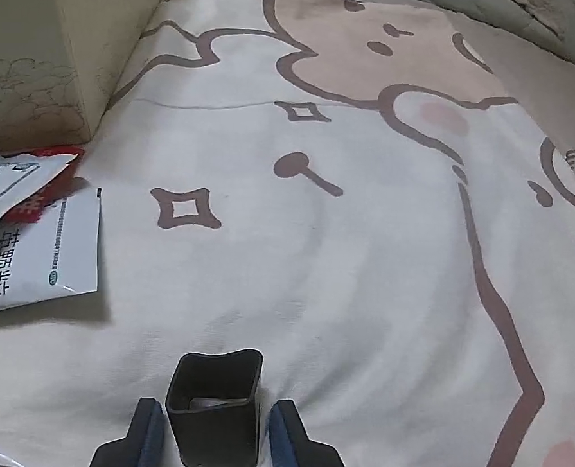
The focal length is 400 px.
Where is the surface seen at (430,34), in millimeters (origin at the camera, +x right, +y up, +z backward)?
(162, 221, -375)

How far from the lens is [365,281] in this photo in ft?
0.506

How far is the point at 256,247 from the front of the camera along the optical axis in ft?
0.512

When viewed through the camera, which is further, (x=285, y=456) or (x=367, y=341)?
(x=367, y=341)

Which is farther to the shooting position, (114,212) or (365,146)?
(365,146)

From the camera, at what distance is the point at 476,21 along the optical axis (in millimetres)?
628

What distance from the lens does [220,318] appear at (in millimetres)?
132

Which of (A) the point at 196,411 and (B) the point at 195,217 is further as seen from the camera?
(B) the point at 195,217

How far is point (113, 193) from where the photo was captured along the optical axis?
163 millimetres

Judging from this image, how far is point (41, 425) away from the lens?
9.4 centimetres

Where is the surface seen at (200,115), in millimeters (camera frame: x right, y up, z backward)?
(-46, 67, -213)

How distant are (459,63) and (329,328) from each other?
335 mm

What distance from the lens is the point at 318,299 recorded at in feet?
0.475

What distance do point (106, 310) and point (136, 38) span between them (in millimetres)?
230

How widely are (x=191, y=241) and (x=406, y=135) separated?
15.4 cm

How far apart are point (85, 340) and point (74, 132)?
12.1 centimetres

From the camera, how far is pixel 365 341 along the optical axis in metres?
0.137

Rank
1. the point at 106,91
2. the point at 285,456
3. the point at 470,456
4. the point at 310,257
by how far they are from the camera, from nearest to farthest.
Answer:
the point at 285,456 < the point at 470,456 < the point at 310,257 < the point at 106,91

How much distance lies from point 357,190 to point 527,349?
108mm

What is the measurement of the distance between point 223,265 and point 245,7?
0.980 feet

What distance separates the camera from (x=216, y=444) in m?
0.096

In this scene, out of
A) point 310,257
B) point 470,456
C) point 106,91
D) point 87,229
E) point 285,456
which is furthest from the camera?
point 106,91

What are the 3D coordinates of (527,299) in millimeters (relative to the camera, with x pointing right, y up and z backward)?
(119, -25, -168)
